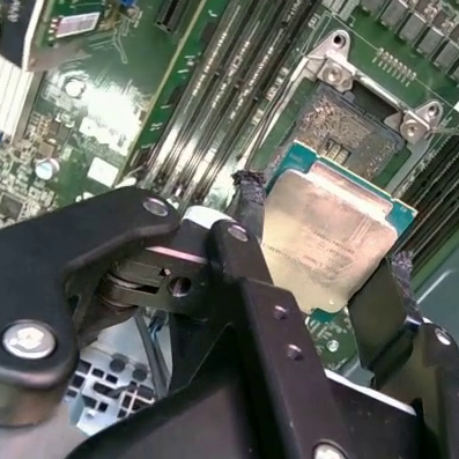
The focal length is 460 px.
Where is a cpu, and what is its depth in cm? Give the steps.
Pixel: (330, 238)
Opposite edges: (266, 191), (374, 270)
Size in the image = √((374 − 266)² + (270 − 191)²) = 134 px
Physical size ≈ 4.4 cm
Depth = focal length × physical size ÷ size in the image = 460 × 4.4 ÷ 134 = 15.1 cm
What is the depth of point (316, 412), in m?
0.07
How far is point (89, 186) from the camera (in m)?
0.24
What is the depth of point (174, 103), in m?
0.21
